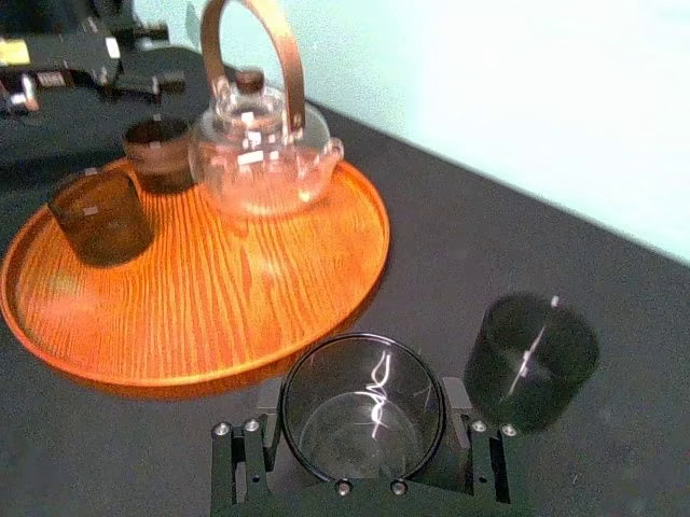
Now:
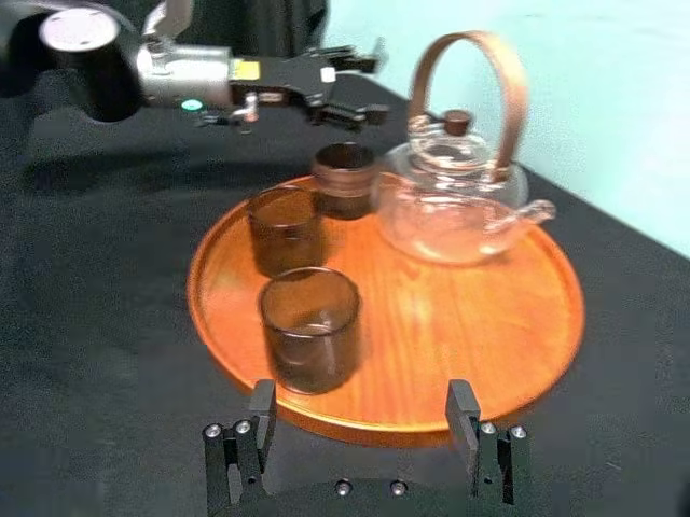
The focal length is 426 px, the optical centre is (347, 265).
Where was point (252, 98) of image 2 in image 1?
[29, 84]
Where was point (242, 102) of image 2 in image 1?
[18, 90]
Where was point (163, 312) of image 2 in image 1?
out of view
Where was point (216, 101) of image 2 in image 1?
out of view
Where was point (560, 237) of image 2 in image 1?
[375, 174]
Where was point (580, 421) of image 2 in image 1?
[393, 324]
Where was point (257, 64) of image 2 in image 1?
[23, 45]
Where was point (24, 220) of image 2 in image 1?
out of view
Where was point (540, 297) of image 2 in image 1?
[358, 229]
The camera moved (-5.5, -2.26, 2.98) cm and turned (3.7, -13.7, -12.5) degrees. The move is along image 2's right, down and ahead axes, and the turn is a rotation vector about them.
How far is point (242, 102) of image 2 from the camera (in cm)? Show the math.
Same point in image 1: (18, 90)
Lens distortion: small
With the camera's turn undone = (18, 90) rotated by (-3.7, 13.7, 12.5) degrees = (197, 94)
Shift in x = 197 - 242 = -45 px
Pixels from centre = 197 - 347 = -150 px
Depth = (focal length * move right - pixels from centre * move ahead) / shift = (426 * (-5.5) - (-150) * 2.98) / (-45) = (-2343 - (-447)) / (-45) = -1896 / (-45) = 42.1 cm
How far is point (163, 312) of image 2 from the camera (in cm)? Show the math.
Same point in image 1: out of view, so can't triangulate
Estimated depth ≈ 35.0 cm
